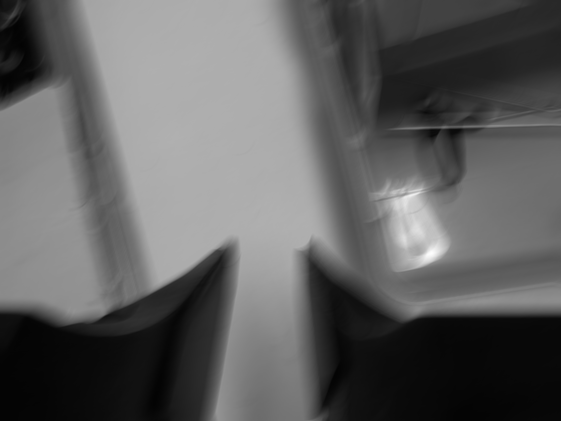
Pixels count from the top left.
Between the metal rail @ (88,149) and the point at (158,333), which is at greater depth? metal rail @ (88,149)
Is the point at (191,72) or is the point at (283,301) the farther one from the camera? point at (191,72)
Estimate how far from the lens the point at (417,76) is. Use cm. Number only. 29.9
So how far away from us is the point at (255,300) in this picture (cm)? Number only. 29.8
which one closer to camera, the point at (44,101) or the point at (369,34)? point at (369,34)
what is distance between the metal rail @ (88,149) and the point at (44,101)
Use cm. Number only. 9.1
